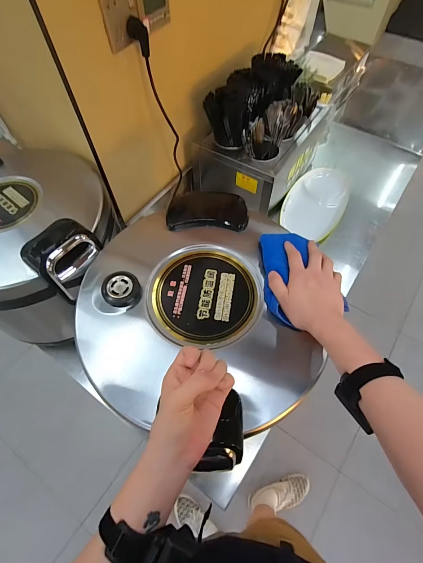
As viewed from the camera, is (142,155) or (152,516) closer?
(152,516)

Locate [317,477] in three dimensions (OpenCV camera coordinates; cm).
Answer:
(46.8, 86.7, 132.2)

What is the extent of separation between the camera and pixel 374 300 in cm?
173.9

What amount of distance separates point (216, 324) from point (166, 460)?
210 mm

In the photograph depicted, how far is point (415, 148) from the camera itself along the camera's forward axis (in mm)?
1258

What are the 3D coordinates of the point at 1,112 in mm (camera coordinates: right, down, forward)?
(-594, -479, 847)

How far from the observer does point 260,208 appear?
3.139ft

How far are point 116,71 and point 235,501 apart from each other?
4.978ft

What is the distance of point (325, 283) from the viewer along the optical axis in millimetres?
494

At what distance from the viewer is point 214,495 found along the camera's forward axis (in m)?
1.01

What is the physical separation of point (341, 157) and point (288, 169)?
54.4 centimetres

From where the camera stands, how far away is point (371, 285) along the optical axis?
1775 mm

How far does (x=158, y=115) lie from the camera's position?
79.3cm

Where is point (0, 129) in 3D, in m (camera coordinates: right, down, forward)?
(-0.609, -0.440, 0.865)

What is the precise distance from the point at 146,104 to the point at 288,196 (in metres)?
0.55

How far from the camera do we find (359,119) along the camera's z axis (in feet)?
4.38

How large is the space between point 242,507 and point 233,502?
39 millimetres

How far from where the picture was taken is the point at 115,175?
0.79m

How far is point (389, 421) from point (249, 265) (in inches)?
12.06

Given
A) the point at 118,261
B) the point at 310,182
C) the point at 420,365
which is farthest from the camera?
the point at 420,365

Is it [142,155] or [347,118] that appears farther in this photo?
[347,118]

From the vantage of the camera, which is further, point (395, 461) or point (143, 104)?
point (143, 104)

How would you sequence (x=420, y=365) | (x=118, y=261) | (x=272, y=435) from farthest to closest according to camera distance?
1. (x=420, y=365)
2. (x=272, y=435)
3. (x=118, y=261)
